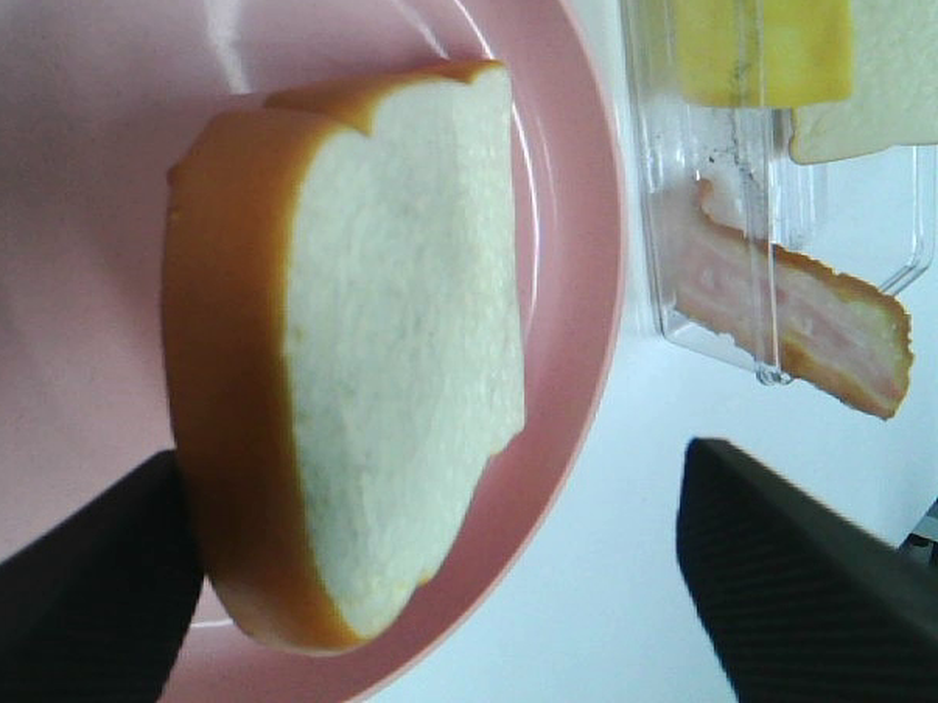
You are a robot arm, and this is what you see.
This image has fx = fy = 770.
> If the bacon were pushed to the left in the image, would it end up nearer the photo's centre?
yes
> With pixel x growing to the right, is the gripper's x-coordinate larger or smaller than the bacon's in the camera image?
smaller
